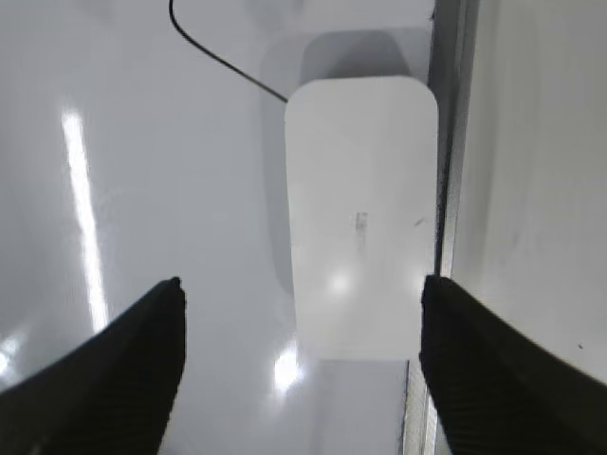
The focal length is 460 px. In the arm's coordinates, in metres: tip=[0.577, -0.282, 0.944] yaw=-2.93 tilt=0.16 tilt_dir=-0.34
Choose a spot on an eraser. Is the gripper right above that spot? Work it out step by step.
Eraser: pixel (360, 213)
Where the gripper would land: (324, 205)
Offset right in the picture ≈ 0.016 m
Offset up in the picture ≈ -0.003 m
Picture right, in the arm's axes = (cos(yaw), sin(yaw)) = (cos(-2.93), sin(-2.93)) = (-0.978, -0.210)
Picture up, in the arm's axes = (-sin(yaw), cos(yaw)) = (0.210, -0.978)
Move = offset right × picture right + offset up × picture up = 0.016 × (-0.978, -0.210) + (-0.003) × (0.210, -0.978) = (-0.016, 0.000) m
Goal = tip + move = (0.577, -0.282) + (-0.016, 0.000) = (0.561, -0.282) m
Distance to move = √((-0.016)² + 0.000²) = 0.016 m
Lined up (within 0.02 m)? 0.016 < 0.02, so yes
